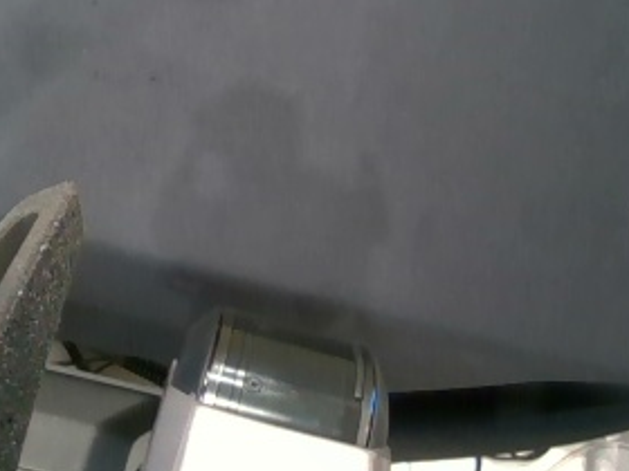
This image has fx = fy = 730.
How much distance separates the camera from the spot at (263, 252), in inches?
16.3
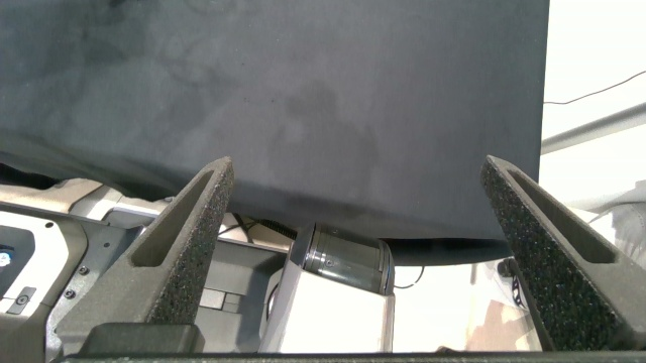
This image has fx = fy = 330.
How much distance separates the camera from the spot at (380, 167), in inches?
15.9
